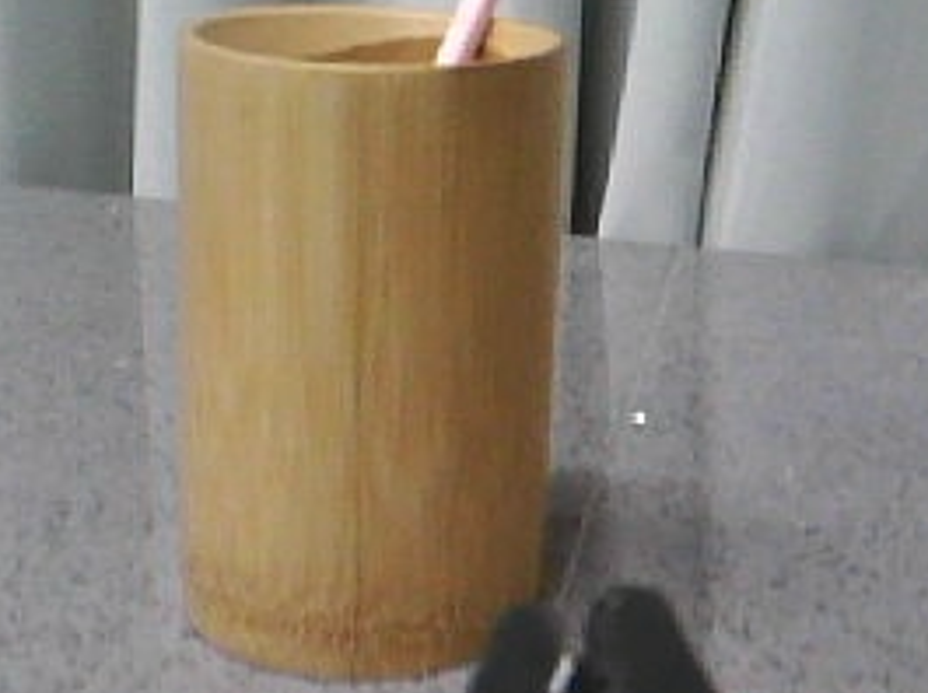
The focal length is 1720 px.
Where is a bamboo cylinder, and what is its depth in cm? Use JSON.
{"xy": [365, 194], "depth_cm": 32.2}
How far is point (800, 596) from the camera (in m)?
0.403
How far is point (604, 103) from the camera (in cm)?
70.9
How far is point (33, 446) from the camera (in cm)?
46.3
